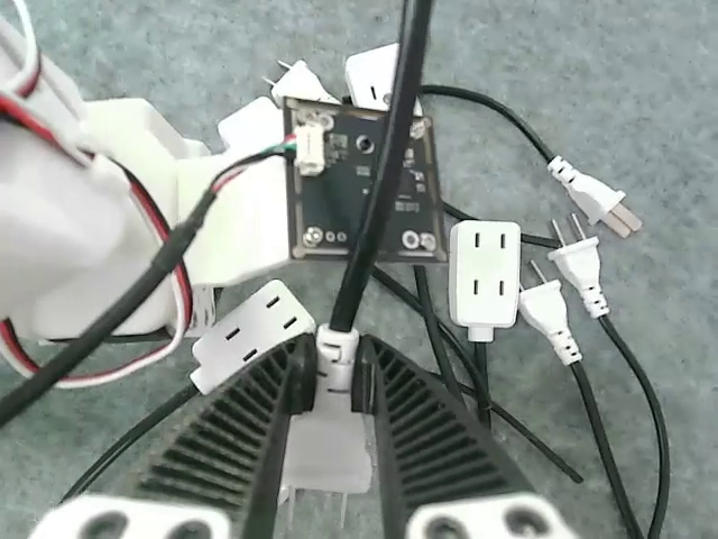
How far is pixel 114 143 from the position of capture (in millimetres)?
136

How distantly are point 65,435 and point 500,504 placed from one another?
216mm

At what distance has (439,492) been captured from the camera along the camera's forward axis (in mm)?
82

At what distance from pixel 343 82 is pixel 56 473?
0.23 metres

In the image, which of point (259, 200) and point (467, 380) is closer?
point (259, 200)

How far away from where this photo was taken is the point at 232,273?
130mm

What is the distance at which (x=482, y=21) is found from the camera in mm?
291

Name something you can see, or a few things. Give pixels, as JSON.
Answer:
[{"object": "white two-prong plug", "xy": [324, 444]}]

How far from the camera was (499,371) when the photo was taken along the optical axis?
245mm

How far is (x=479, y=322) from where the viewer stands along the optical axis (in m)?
0.23

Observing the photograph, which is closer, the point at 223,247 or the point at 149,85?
the point at 223,247

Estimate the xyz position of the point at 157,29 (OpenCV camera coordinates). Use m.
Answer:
(-0.114, -0.129, 0.273)

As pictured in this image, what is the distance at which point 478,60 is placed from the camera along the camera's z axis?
0.28m

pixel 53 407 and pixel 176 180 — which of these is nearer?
pixel 176 180

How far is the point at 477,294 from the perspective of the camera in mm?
234

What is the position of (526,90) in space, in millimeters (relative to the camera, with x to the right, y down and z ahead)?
(87, -100, 283)

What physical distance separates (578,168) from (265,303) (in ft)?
0.59
